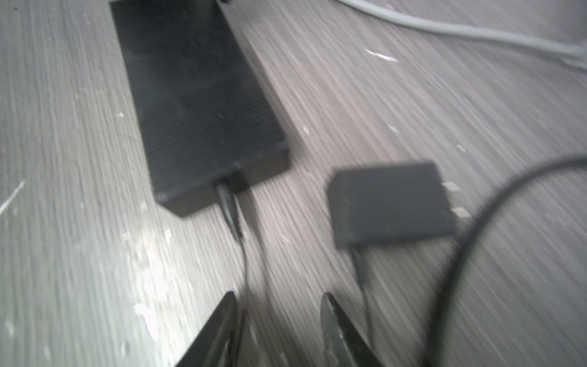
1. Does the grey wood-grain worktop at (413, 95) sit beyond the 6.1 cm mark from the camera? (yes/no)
yes
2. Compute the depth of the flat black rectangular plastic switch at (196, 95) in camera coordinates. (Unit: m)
0.110 m, roughly.
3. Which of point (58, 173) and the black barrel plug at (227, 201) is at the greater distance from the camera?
Point (58, 173).
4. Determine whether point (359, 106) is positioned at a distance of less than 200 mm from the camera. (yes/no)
yes
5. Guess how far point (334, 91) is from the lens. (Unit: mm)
It's 144 mm away.
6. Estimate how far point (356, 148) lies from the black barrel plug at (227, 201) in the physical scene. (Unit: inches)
Close to 3.3 in.
